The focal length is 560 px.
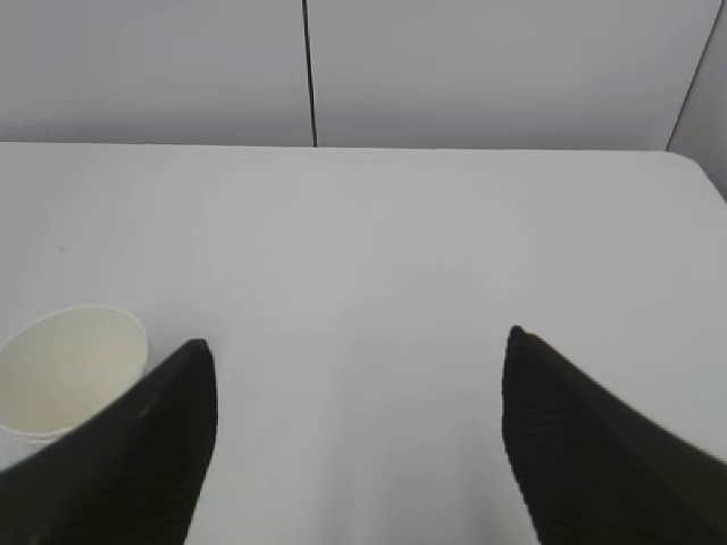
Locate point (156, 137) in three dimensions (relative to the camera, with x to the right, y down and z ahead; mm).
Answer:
(-225, -122, 602)

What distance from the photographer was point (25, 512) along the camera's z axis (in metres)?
0.06

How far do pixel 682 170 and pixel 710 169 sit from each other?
0.148 feet

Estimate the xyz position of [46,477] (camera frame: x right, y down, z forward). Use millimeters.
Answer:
(-40, 28, 71)

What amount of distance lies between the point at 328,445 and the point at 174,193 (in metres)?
0.29

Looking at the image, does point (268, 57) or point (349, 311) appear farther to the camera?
point (268, 57)

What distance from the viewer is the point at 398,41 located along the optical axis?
0.54 meters

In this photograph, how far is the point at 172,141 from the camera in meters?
0.60

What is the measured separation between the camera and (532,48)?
0.55 metres

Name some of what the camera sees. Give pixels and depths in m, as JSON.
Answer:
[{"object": "paper cup", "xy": [70, 369], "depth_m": 0.313}]

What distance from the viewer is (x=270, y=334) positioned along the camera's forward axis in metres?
0.39

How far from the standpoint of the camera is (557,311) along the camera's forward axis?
399mm

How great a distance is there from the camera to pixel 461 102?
0.58m

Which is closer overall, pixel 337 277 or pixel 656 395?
pixel 656 395

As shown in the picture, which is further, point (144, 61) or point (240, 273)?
point (144, 61)

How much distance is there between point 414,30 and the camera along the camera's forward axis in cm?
52.9

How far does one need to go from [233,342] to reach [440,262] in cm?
16.9

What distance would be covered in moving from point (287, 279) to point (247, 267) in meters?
0.04
